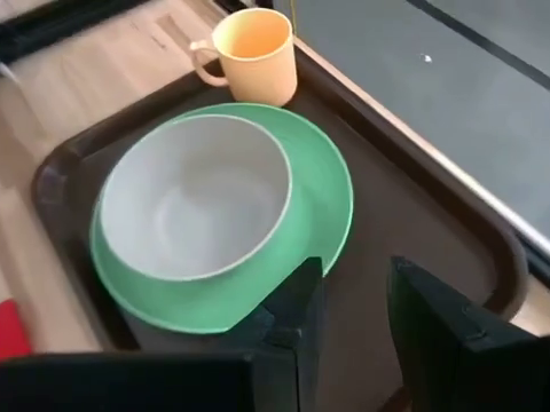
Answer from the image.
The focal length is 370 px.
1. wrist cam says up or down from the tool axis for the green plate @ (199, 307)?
down
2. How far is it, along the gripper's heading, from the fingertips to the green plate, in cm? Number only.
18.8
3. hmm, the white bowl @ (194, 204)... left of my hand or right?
left
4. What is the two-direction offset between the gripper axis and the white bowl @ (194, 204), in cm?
left 14.1; down 8.0
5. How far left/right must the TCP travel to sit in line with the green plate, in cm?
left 11.7
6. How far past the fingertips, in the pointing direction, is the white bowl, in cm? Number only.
27.3
